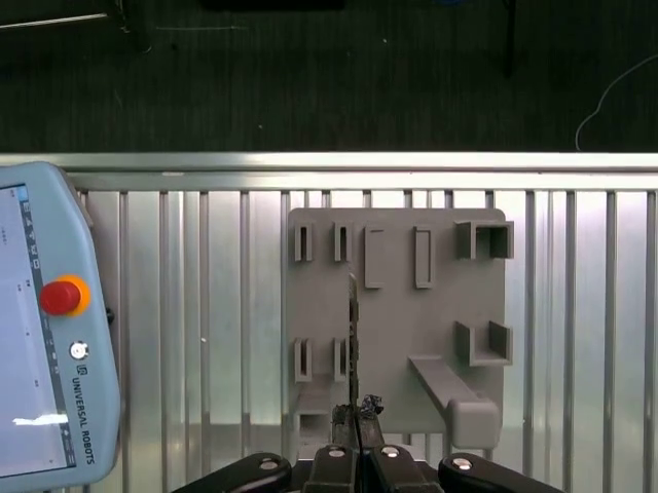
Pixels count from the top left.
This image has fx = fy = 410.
The grey slotted block near <432, 319> and the surface at <446, 146> are 915 millimetres apart.
Of the two, the surface at <489, 34> and the surface at <547, 351>, the farther is the surface at <489, 34>.
Looking through the camera, the grey slotted block near <432, 319> is about 387 millimetres away.
The distance of the teach pendant near <41, 329> from the surface at <402, 34> is about 1183 millimetres.
